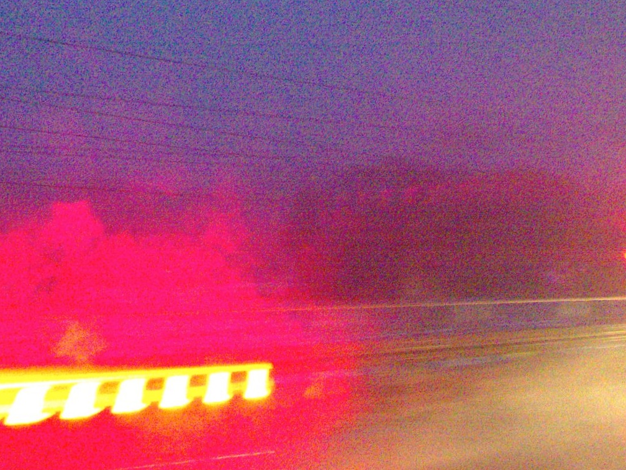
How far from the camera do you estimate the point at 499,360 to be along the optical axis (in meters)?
9.00

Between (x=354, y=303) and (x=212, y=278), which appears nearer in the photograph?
(x=212, y=278)

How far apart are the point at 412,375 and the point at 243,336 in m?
6.00

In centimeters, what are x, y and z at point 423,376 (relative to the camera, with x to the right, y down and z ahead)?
(143, 177, 791)

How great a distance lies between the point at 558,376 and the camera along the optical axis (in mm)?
8212

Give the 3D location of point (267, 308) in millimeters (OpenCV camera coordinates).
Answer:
(-203, 309, 2660)

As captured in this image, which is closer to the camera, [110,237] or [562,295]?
[110,237]

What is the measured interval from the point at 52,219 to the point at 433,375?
6.72 m

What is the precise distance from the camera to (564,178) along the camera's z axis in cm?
1806

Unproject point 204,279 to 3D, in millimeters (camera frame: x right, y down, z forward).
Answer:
(-456, 178, 2525)

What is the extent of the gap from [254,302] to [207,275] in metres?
0.24

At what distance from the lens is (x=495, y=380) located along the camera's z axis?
7.97 m

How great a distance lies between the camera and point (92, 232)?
2.40 meters

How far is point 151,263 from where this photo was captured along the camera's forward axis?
2.42 meters

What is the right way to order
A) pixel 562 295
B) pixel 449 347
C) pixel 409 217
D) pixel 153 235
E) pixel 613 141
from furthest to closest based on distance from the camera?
1. pixel 409 217
2. pixel 613 141
3. pixel 562 295
4. pixel 449 347
5. pixel 153 235

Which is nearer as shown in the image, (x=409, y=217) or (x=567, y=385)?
(x=567, y=385)

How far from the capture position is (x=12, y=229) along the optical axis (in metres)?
2.20

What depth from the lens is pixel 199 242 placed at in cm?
262

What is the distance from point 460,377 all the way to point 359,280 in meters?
71.0

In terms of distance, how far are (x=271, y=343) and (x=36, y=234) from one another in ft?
3.30

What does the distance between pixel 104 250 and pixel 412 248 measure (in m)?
22.6

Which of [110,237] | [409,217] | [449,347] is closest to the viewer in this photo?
[110,237]

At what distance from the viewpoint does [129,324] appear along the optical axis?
221cm
